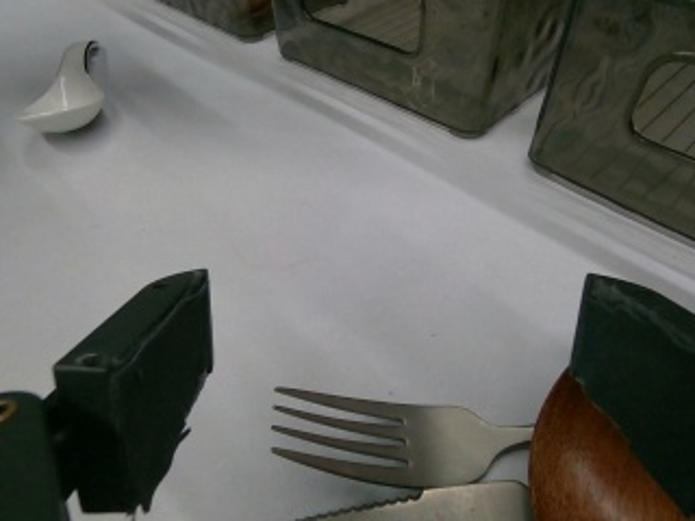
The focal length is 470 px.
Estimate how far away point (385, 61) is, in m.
0.234
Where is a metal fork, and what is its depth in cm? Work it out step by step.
Position in the image: (448, 446)
Edge pixels: (395, 486), (404, 404)
Apparent span = √((404 - 395)² + (486 - 404)²) = 82 px
Actual span ≈ 2.3 cm
Distance = focal length × actual span / apparent span = 470 × 2.3 / 82 = 13.2 cm
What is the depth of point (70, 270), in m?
0.189
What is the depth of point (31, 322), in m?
0.173
